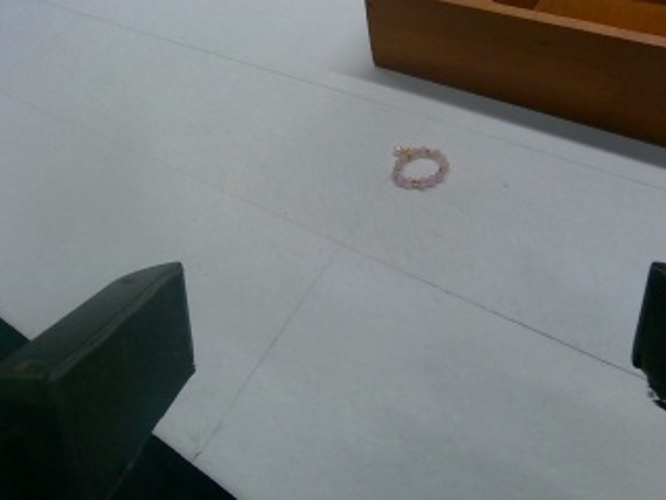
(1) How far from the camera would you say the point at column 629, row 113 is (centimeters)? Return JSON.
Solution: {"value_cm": 20.5}
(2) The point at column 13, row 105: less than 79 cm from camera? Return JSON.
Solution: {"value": true}
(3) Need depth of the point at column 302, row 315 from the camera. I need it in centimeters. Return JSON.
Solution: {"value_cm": 20.0}
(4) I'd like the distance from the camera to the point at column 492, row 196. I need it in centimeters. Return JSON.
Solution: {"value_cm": 21.3}
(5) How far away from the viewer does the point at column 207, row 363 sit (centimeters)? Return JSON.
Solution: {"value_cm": 19.6}
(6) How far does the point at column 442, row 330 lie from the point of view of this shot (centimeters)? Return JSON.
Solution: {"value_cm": 18.4}
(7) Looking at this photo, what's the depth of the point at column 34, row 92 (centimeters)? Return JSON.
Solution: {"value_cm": 32.8}
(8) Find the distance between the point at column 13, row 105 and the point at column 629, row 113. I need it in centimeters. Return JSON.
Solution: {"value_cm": 37.9}
